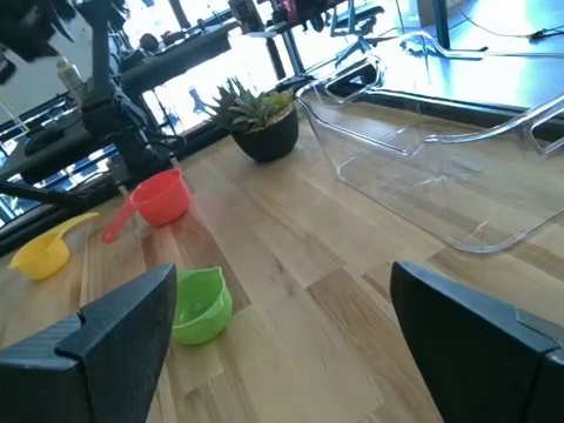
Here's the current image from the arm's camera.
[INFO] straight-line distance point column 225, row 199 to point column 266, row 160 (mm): 91
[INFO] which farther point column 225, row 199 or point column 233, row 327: point column 225, row 199
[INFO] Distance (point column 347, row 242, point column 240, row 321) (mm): 122
